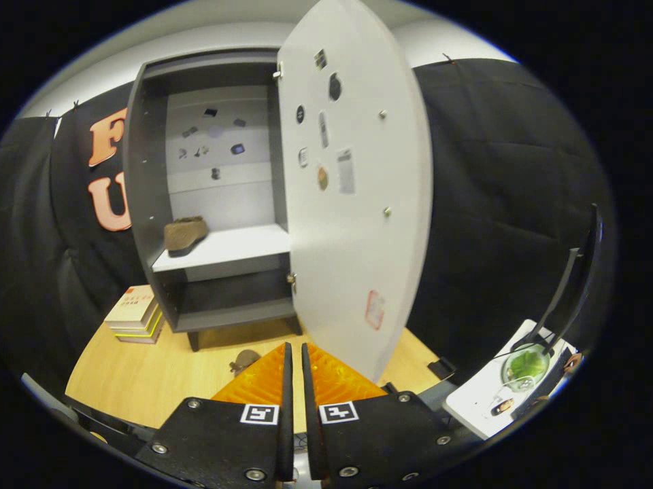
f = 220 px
* **the top book at (132, 302) distance from the cabinet door at (354, 176) (centimetres):** 73.9
* **far object the cabinet door at (354, 176) vs the top book at (132, 302):** top book
* **the spot at pixel (344, 210) range from camera (centimetres):** 24.4
* **camera depth of the spot at pixel (247, 355) (centimetres):** 44.7
* **depth order the spot at pixel (217, 348) vs the spot at pixel (243, 173) - farther:** spot at pixel (243, 173)
